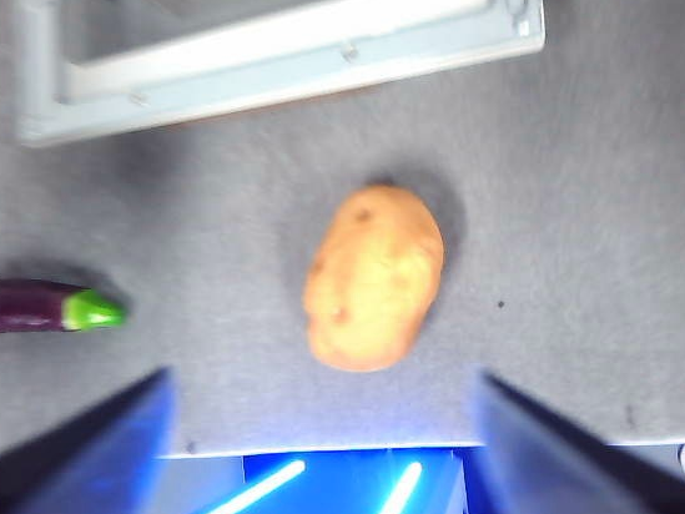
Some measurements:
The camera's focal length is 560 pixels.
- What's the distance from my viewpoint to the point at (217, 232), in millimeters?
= 339
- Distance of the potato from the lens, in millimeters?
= 255
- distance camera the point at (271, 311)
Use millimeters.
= 329
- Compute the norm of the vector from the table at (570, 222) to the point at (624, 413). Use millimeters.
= 95
